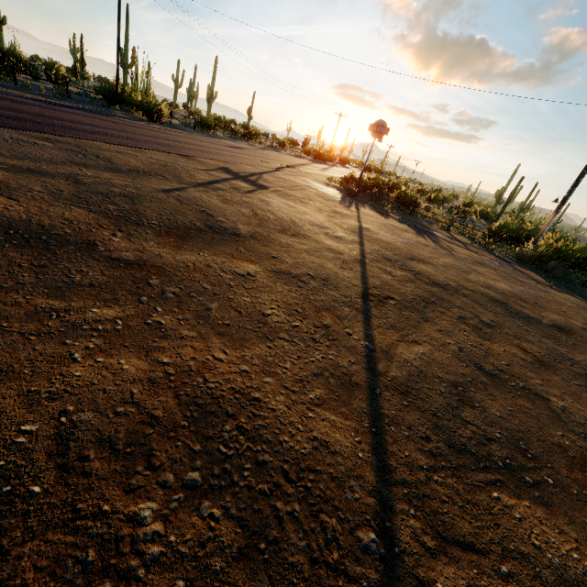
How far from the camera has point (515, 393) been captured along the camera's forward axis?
14.7 feet

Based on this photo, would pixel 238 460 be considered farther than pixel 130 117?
No

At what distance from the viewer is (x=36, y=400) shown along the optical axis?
227cm

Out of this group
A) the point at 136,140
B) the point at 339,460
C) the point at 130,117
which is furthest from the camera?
the point at 130,117

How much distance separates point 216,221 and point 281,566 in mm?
6145

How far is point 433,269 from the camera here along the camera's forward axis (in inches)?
352

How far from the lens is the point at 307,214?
401 inches

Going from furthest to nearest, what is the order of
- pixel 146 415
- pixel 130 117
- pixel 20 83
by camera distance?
pixel 130 117, pixel 20 83, pixel 146 415

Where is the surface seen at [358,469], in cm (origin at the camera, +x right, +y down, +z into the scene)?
(57, 156, 261)

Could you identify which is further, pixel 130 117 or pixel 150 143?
pixel 130 117

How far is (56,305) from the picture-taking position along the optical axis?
3.17m

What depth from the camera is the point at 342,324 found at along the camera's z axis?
472 cm

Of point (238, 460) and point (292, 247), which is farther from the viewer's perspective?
point (292, 247)

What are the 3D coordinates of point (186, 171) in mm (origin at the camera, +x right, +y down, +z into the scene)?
(-3606, -4102, 9906)

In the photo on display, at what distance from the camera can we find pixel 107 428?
88.4 inches

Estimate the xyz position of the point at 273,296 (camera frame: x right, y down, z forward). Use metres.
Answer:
(-0.32, 0.05, 4.80)

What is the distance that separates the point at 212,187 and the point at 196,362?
7.54 meters

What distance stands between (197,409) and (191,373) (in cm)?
42

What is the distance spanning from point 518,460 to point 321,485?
2495 millimetres

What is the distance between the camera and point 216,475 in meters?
2.21

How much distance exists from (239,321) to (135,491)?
7.37 feet

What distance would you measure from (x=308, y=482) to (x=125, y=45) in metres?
48.5

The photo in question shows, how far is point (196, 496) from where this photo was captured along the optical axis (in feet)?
6.79
